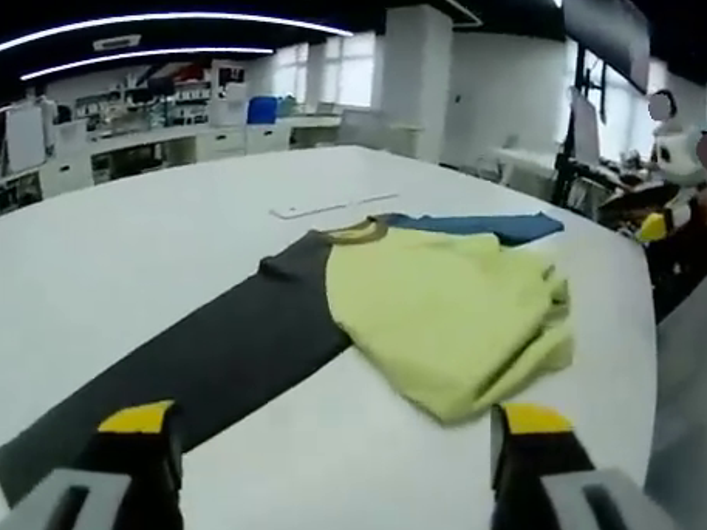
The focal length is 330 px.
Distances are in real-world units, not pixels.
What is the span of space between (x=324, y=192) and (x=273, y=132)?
6.763 feet

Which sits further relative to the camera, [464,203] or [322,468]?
[464,203]

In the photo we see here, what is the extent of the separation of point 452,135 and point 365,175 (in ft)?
16.339

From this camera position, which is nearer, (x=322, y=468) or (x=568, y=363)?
(x=322, y=468)

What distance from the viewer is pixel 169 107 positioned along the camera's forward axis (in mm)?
4545

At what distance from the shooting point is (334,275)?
1.197 ft

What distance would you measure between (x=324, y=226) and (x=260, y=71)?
7.496 m

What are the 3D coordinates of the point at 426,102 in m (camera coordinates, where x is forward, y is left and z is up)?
(4.149, -1.055, 2.292)

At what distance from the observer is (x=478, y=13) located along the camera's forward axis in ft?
12.194

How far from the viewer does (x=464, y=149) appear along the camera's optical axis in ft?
16.529

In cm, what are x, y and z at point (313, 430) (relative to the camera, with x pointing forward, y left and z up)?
(19.5, 2.5, -10.9)

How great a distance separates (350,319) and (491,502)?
197 mm

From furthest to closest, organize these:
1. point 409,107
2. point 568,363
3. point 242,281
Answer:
point 409,107
point 242,281
point 568,363

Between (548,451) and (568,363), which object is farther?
(568,363)

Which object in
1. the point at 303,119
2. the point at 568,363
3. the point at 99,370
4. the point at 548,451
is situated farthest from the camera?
the point at 303,119

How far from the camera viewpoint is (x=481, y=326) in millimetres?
290

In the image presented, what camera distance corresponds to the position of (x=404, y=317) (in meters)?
0.303

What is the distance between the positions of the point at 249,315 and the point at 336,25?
6.432 metres

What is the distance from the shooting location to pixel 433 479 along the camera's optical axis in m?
0.166

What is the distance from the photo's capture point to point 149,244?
0.409 metres

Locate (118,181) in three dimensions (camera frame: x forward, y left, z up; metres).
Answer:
(0.739, 0.670, 0.247)

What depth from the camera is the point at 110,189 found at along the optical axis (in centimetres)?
67.2

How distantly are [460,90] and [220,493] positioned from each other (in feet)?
19.331
